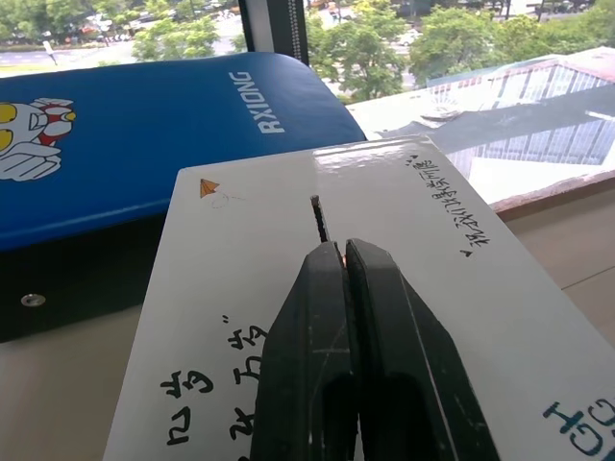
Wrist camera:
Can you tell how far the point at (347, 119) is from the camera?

approximately 27.7 cm

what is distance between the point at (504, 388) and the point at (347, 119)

approximately 22.0 cm

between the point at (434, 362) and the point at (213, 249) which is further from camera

the point at (213, 249)

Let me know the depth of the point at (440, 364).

approximately 6.0 cm

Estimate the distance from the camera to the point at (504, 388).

approximately 9.3 cm

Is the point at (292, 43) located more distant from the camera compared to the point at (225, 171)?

yes

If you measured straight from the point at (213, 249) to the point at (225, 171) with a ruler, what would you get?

approximately 4.9 cm

